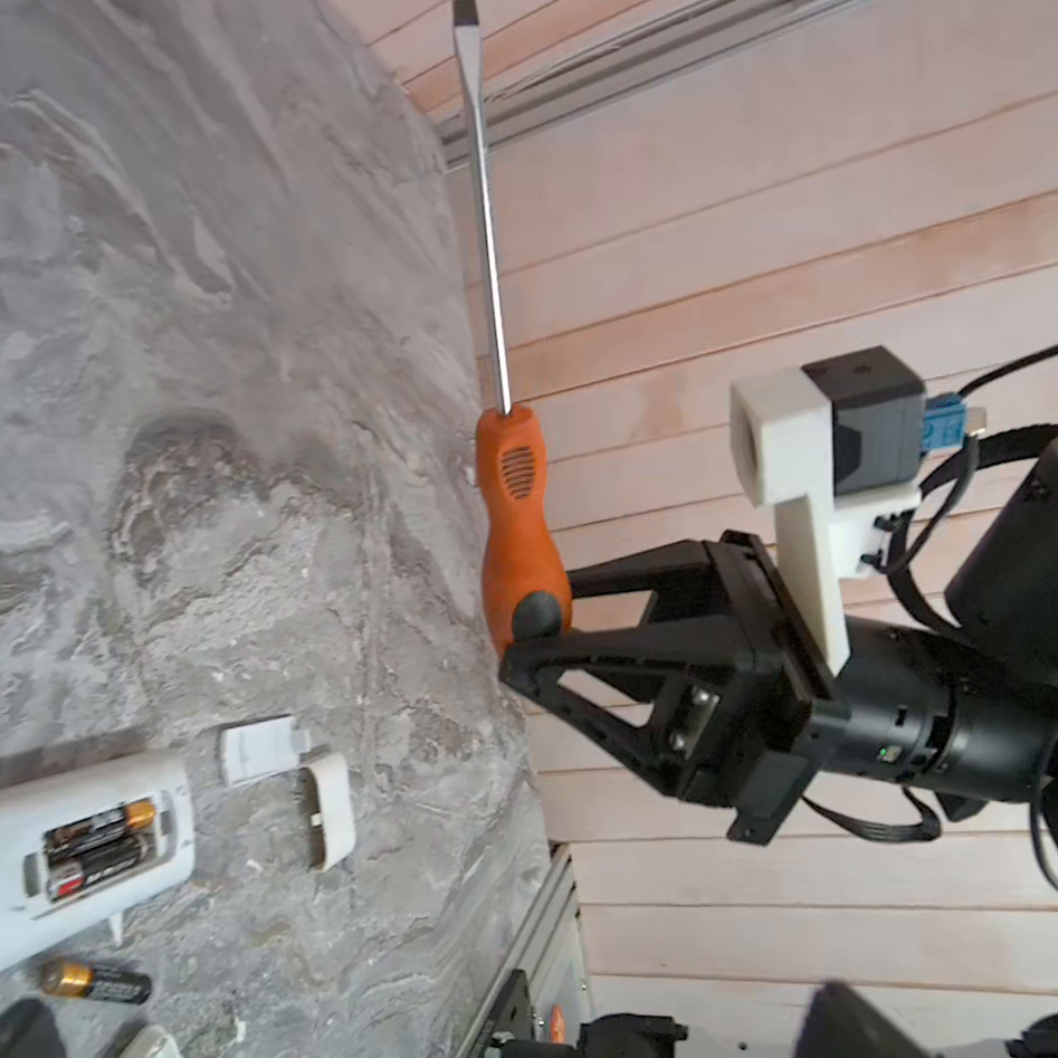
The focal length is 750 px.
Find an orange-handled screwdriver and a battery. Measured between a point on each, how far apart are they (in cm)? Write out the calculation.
Orange-handled screwdriver: pixel (521, 570), depth ≈ 25.4 cm
Battery: pixel (66, 980), depth ≈ 25.1 cm
Difference in the image plane ≈ 19.8 cm
Depth difference = 25.4 - 25.1 = 0.3 cm
Distance = sqrt(difference in the image plane^2 + depth difference^2) = sqrt(19.8^2 + 0.3^2) = 19.8 cm
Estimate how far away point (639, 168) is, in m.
0.74
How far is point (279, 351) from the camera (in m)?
0.43
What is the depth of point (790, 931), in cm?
77.9
